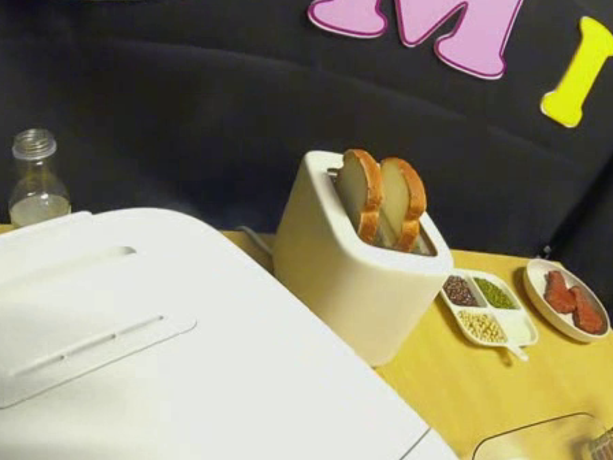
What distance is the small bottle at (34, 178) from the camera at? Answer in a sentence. The small bottle at (34, 178) sits 340 mm from the camera.
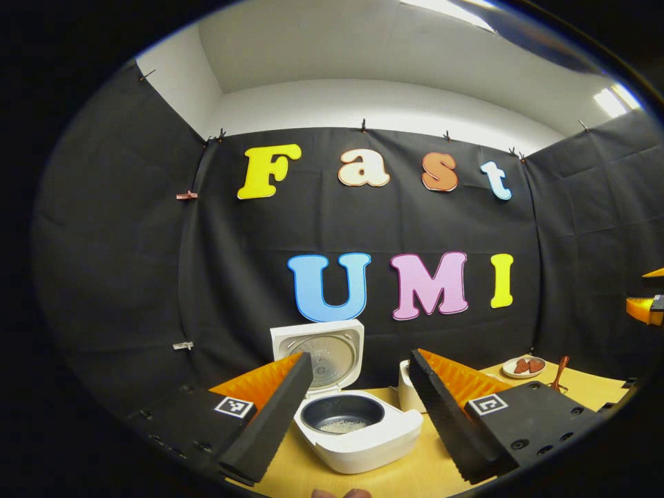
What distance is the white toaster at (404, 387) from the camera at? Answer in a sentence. The white toaster at (404, 387) sits 525 mm from the camera.
